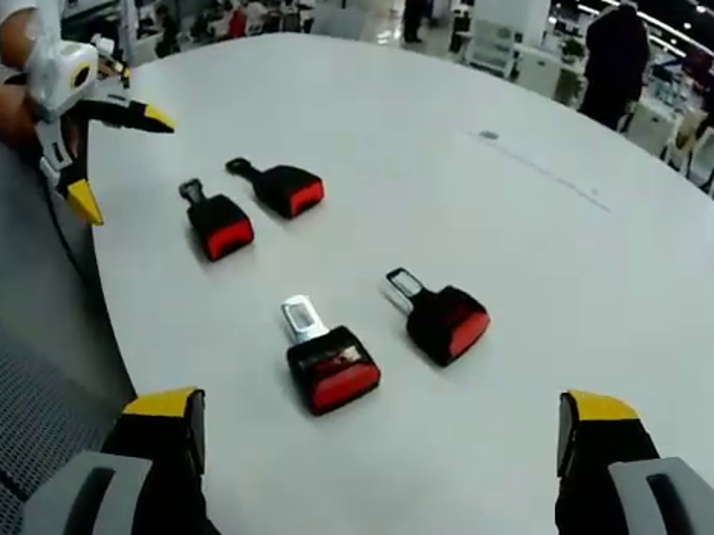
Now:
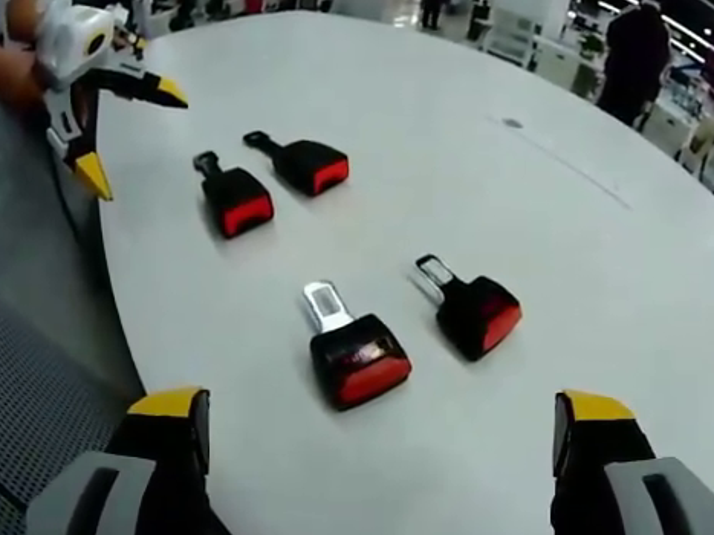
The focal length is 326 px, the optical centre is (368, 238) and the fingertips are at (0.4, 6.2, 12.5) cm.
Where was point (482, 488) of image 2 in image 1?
[457, 488]
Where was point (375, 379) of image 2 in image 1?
[347, 386]
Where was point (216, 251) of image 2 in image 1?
[201, 273]
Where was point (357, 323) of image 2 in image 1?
[329, 334]
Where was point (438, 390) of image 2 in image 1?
[409, 395]
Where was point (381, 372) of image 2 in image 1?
[353, 379]
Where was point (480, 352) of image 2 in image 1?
[450, 358]
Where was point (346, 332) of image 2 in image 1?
[319, 343]
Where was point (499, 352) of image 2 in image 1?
[468, 357]
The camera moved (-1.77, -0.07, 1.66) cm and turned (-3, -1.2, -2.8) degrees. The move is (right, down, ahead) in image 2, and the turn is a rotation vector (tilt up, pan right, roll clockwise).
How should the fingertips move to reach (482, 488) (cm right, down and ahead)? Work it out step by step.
Same point in image 1: (457, 488)
Lens distortion: too large to triangulate
Depth by eye ~ 14.8 cm
Right of the camera ~ 7.0 cm
Down from the camera ~ 15.4 cm
From the fingertips = (right, down, depth) - fingertips = (7.0, 15.4, 14.8) - (0.4, 6.2, 12.5) = (6.6, 9.2, 2.3) cm
Between the fingers? no
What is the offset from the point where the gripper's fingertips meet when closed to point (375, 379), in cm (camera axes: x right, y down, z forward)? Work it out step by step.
Same point in image 1: (347, 386)
Lens distortion: too large to triangulate
Depth by eye ~ 17.6 cm
Right of the camera ~ 0.4 cm
Down from the camera ~ 8.2 cm
From the fingertips = (right, down, depth) - fingertips = (0.4, 8.2, 17.6) - (0.4, 6.2, 12.5) = (0.0, 2.0, 5.1) cm
Between the fingers? no
